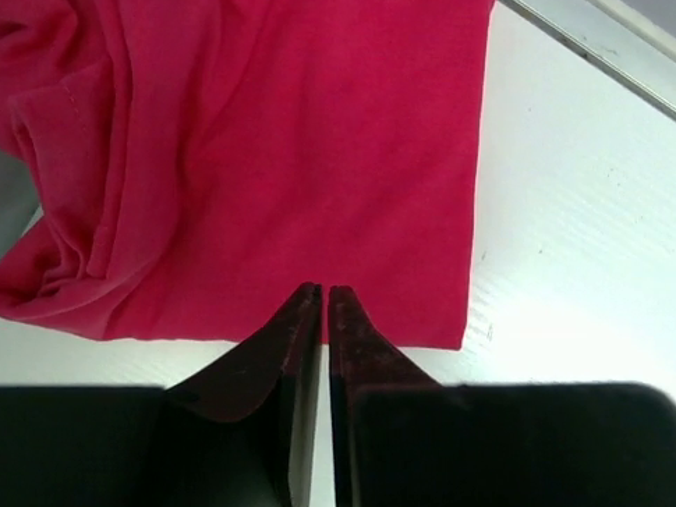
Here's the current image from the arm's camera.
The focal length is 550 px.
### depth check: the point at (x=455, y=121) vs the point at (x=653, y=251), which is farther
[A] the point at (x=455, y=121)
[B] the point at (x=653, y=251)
[B] the point at (x=653, y=251)

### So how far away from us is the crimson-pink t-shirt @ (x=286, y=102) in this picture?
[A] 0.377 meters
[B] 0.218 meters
[B] 0.218 meters

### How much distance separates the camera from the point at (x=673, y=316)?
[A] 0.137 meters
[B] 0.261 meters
[B] 0.261 meters

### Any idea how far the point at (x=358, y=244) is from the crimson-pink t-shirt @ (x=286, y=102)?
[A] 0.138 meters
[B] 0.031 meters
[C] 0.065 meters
[C] 0.065 meters

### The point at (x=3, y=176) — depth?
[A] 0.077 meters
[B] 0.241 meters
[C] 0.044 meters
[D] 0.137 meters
[B] 0.241 meters

